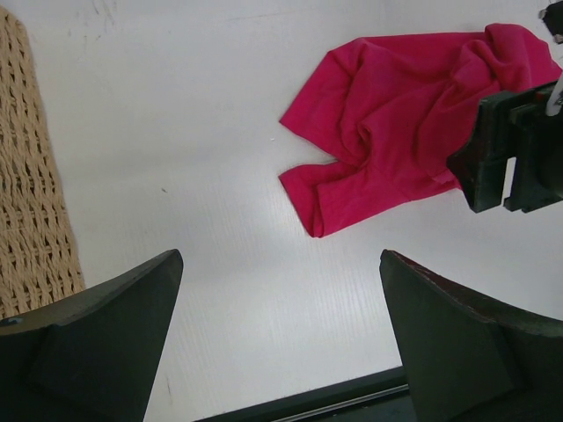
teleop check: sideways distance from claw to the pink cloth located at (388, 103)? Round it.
right by 12 cm
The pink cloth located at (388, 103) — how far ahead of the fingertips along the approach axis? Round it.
26 cm
